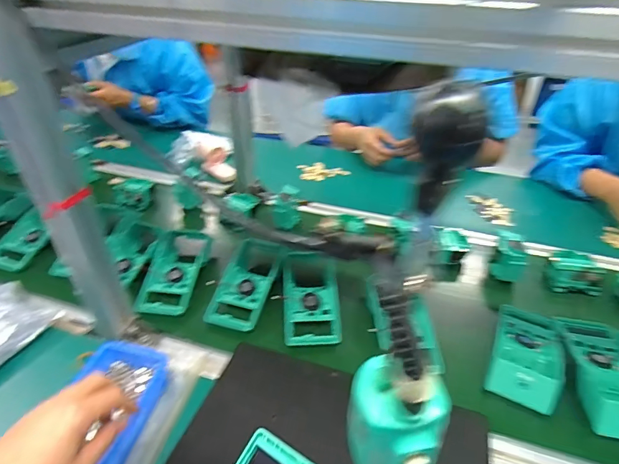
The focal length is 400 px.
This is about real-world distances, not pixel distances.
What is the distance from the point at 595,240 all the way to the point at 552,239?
0.08 meters

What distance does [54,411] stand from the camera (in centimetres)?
34.3

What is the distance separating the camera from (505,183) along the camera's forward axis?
1.07 meters

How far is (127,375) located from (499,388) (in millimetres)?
502

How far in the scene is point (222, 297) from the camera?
2.160 feet

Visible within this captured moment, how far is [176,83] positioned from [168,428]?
105.8cm

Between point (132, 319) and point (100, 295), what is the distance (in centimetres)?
7.7

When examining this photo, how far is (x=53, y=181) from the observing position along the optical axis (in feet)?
1.50

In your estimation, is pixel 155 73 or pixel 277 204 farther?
pixel 155 73

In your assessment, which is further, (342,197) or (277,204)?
(342,197)

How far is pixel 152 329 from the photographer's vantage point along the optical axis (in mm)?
625

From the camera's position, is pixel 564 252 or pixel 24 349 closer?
pixel 24 349

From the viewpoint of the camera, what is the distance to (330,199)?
1.15 meters

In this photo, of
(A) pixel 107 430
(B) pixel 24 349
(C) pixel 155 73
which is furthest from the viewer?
(C) pixel 155 73

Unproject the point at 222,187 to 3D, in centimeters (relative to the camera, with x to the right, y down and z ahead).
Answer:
(-21.2, -10.9, 96.5)

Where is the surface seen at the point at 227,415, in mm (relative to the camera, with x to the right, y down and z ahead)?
(-107, 241, 519)

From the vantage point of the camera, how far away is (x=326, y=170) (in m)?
1.05

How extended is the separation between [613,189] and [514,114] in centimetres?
32.7

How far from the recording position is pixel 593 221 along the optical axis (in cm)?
90.9

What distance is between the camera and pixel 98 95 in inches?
44.73

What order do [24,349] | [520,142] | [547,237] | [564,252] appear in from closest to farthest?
[24,349] < [564,252] < [547,237] < [520,142]

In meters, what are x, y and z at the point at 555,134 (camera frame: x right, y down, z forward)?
(0.623, -0.247, 1.001)

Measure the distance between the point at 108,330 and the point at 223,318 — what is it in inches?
6.57
